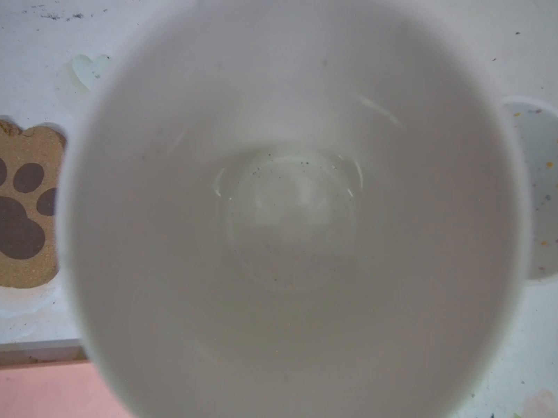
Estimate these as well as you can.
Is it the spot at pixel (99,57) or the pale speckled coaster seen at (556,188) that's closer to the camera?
The pale speckled coaster seen at (556,188) is nearer.
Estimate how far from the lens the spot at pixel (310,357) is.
Maybe 7.3 centimetres.
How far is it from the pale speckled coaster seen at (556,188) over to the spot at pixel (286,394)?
That's roughly 18.0 centimetres.
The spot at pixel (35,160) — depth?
Depth: 19.2 centimetres.
